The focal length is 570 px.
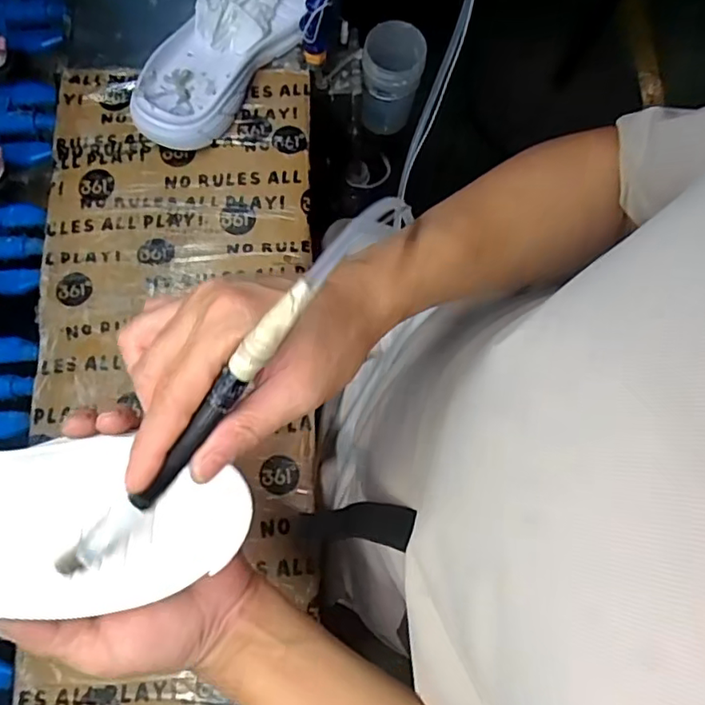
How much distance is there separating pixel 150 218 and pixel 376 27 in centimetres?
34.5

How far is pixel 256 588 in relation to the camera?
0.35m

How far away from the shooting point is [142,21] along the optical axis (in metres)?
0.58

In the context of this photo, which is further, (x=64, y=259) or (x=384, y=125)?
(x=384, y=125)

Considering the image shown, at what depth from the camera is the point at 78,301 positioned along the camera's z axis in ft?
1.69

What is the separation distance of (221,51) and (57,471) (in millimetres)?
439

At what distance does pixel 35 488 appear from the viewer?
0.29 meters

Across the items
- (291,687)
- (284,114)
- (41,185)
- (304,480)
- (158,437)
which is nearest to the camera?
(158,437)

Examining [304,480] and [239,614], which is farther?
[304,480]

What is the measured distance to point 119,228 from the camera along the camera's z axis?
530 mm

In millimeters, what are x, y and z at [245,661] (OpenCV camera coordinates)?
(-62, 176, 337)

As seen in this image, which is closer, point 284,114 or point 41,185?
point 284,114

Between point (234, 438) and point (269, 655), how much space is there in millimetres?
161

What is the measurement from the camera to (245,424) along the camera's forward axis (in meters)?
0.26

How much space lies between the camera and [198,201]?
0.54 metres

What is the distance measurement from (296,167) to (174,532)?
370 millimetres

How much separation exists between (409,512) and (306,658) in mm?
105

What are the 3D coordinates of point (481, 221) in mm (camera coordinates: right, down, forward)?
(74, -76, 326)

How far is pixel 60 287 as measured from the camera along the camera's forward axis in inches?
20.43

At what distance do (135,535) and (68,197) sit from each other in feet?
1.23

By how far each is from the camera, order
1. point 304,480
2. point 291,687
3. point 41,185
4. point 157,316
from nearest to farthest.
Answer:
point 157,316 → point 291,687 → point 304,480 → point 41,185

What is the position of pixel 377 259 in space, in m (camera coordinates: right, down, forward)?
(0.013, -0.051, 0.307)

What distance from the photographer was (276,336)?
0.24m
